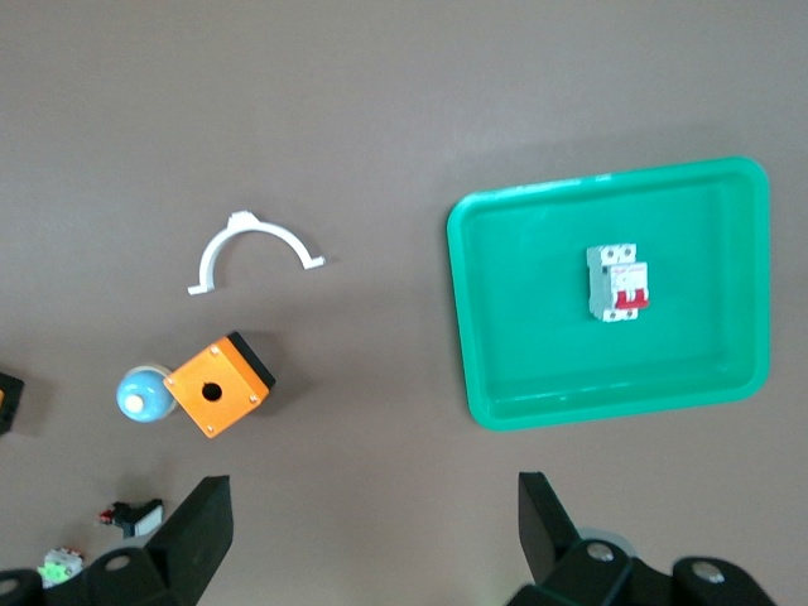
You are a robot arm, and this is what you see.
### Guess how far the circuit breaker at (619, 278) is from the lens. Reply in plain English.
The distance from the camera to the circuit breaker at (619, 278) is 47.9 centimeters.

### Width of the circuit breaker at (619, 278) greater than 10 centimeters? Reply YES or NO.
NO

